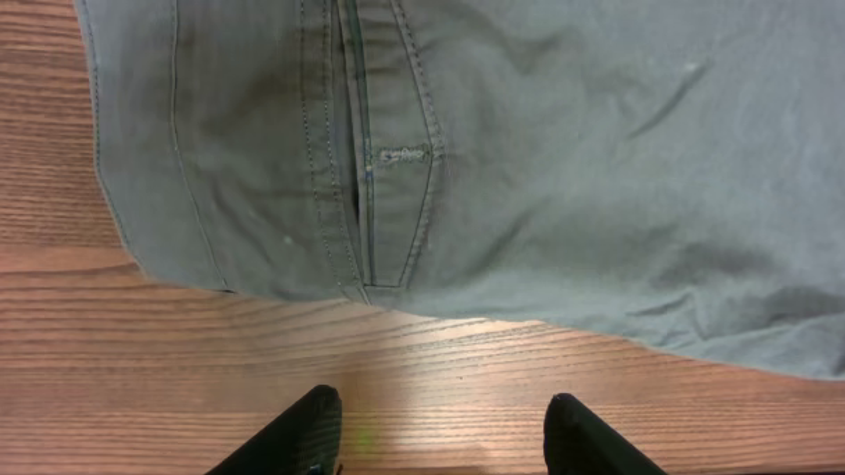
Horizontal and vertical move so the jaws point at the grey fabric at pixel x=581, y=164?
6.5 centimeters to the right, then 1.5 centimeters up.
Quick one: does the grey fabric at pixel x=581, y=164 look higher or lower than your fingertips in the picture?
Higher.
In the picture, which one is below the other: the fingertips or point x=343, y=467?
Point x=343, y=467.
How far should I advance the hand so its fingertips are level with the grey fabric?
14.1 centimeters.
